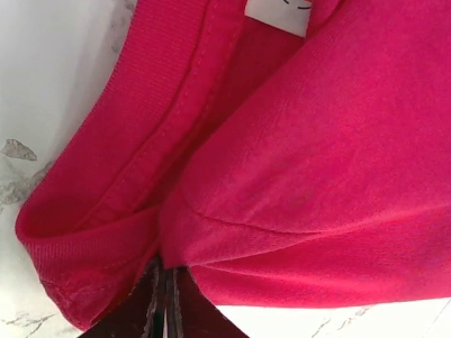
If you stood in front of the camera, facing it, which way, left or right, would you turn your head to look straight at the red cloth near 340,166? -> left
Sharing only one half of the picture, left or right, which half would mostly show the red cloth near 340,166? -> right
